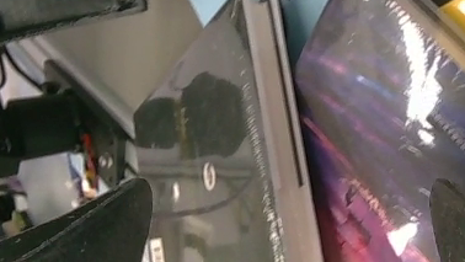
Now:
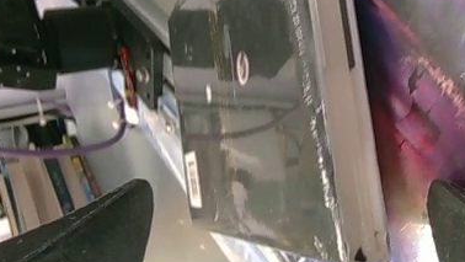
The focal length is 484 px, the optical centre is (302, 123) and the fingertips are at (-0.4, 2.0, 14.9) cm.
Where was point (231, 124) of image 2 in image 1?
[195, 202]
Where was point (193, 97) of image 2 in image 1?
[158, 181]
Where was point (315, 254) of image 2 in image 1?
out of view
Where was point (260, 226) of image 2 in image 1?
out of view
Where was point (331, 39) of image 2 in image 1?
[283, 158]
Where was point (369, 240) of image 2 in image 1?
out of view
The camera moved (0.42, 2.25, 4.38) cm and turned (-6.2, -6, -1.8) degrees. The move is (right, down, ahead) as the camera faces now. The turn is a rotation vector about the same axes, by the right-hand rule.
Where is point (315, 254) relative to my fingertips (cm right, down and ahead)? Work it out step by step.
Same point in image 1: out of view, so can't triangulate
Depth ≈ 16.6 cm
Right of the camera = (x - centre x) * depth / focal length = (315 - 302) * 16.6 / 484 = 0.4 cm
Down from the camera = (y - centre y) * depth / focal length = (254 - 123) * 16.6 / 484 = 4.5 cm
From the fingertips = (right, down, depth) - fingertips = (0.4, 4.5, 16.6) - (-0.4, 2.0, 14.9) = (0.8, 2.5, 1.7) cm
If I closed now, would that point be between the fingertips? no
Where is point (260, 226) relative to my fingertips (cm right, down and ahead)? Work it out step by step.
Same point in image 1: out of view, so can't triangulate
Depth ≈ 21.3 cm
Right of the camera = (x - centre x) * depth / focal length = (260 - 302) * 21.3 / 484 = -1.8 cm
Down from the camera = (y - centre y) * depth / focal length = (226 - 123) * 21.3 / 484 = 4.5 cm
From the fingertips = (right, down, depth) - fingertips = (-1.8, 4.5, 21.3) - (-0.4, 2.0, 14.9) = (-1.4, 2.5, 6.4) cm
If I closed now, would that point be between the fingertips? no
